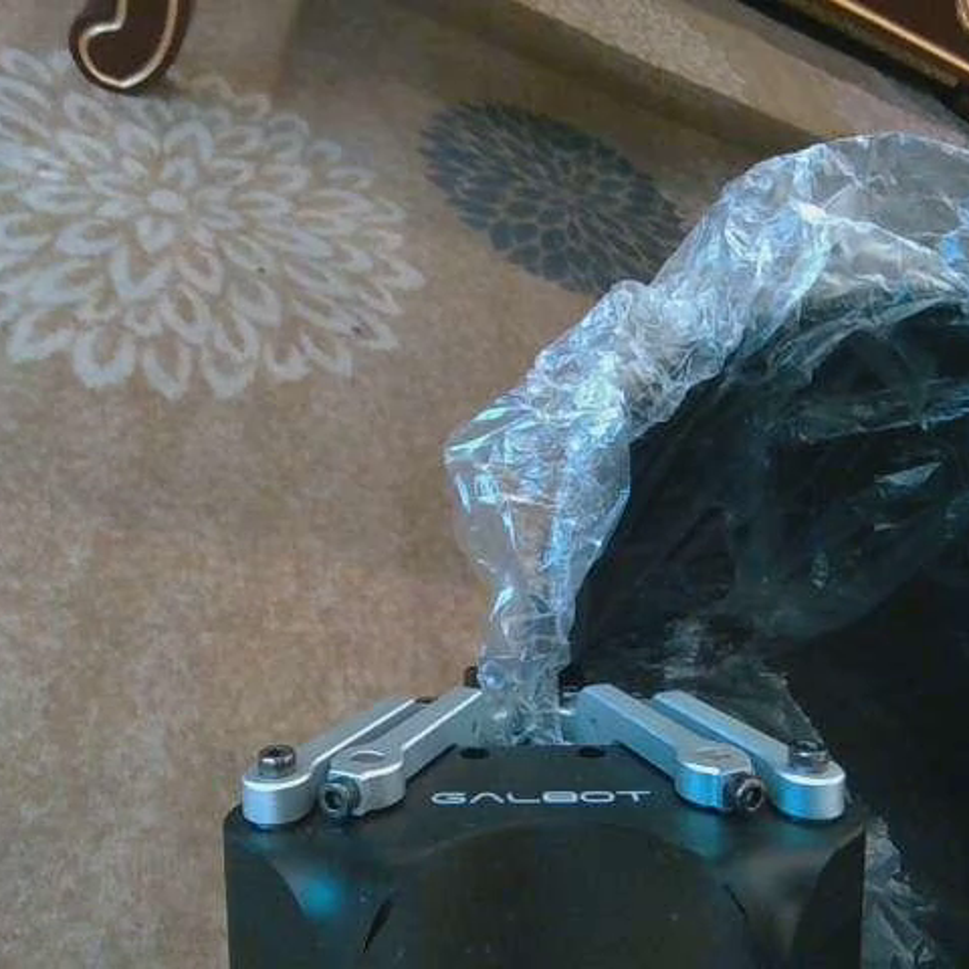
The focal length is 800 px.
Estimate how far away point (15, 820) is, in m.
0.383
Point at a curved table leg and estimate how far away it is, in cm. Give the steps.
Position in the image: (128, 35)
Edge pixels: (69, 46), (180, 46)
Span in the image = 180 - 69 = 111 px
Actual span ≈ 9.9 cm
Depth = focal length × actual span / span in the image = 800 × 9.9 / 111 = 71.4 cm
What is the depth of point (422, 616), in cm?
53.9
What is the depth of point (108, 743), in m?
0.418
